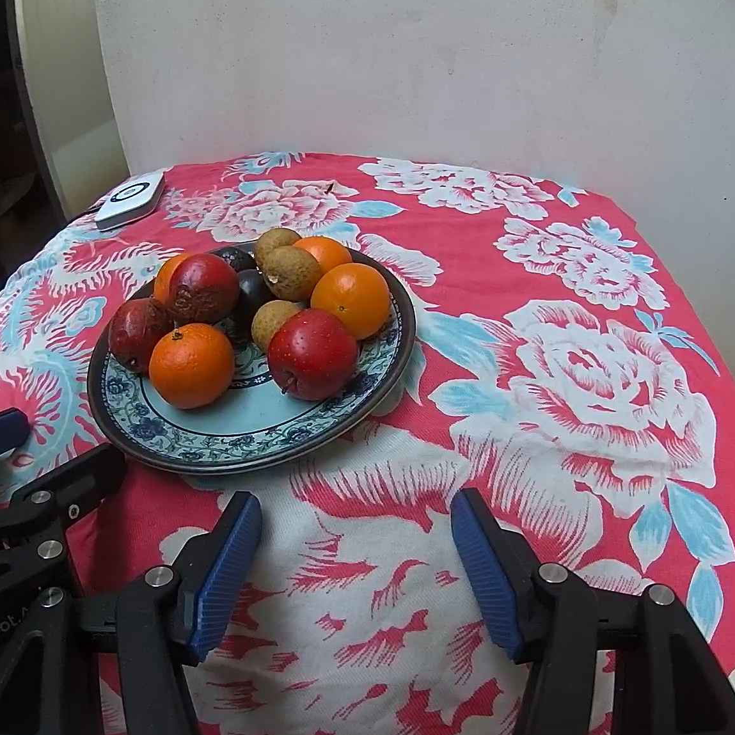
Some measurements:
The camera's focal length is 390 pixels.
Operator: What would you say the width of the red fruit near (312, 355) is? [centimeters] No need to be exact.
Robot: 3
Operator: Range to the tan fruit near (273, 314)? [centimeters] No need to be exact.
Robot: 15
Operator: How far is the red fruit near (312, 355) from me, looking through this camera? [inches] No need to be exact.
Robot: 5
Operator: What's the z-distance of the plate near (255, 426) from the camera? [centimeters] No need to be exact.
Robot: 14
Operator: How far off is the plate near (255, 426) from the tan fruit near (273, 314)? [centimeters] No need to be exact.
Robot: 5
